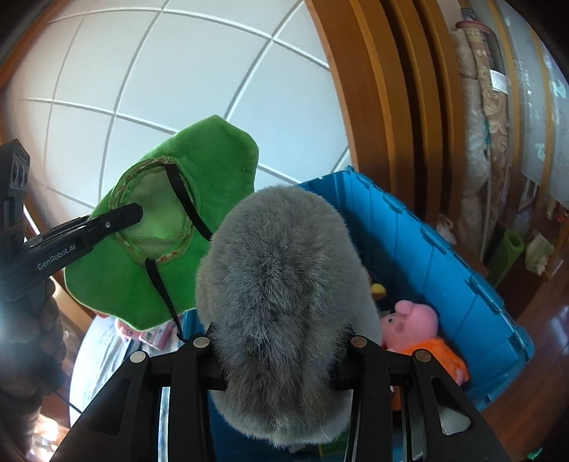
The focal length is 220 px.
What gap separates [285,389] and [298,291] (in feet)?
0.125

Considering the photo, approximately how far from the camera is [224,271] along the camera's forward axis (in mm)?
91

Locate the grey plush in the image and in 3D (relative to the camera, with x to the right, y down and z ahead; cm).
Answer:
(285, 284), at (0.2, 1.6, 8.4)

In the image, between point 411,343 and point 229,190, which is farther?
point 411,343

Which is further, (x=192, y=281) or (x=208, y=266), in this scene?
(x=192, y=281)

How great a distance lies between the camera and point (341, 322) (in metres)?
0.083

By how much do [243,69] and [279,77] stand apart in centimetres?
12.0

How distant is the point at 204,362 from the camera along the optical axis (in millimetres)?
73

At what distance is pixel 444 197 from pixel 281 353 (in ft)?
3.135

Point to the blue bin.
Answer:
[445, 256]

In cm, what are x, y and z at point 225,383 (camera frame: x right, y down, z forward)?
(-2.0, 5.3, 6.9)

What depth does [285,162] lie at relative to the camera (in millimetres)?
733

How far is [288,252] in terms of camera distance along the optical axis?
0.089 metres

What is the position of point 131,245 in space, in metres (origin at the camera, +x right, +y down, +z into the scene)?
(-0.136, 0.002, 0.168)

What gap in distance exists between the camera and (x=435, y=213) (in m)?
0.732

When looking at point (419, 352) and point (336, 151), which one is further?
point (336, 151)

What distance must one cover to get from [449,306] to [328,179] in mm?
423

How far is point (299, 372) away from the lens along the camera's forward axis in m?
0.069

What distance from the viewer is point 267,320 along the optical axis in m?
0.078
